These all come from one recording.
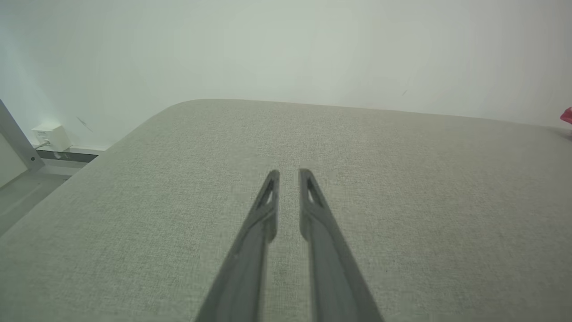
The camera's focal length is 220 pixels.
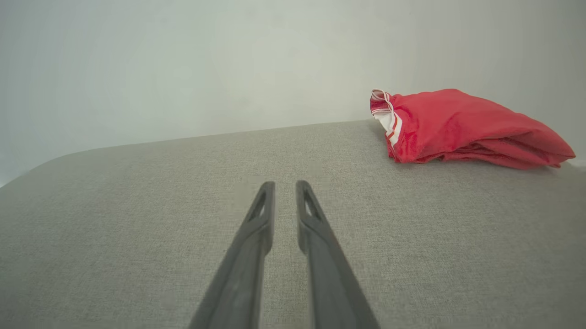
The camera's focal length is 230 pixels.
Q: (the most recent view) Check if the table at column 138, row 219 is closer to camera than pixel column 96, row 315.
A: nope
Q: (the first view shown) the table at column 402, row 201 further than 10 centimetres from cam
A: yep
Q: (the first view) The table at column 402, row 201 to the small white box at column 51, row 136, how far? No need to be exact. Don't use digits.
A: one hundred six centimetres
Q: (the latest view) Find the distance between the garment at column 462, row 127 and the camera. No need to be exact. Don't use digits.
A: twenty-six centimetres
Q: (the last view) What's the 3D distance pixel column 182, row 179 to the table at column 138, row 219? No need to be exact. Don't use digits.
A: eight centimetres
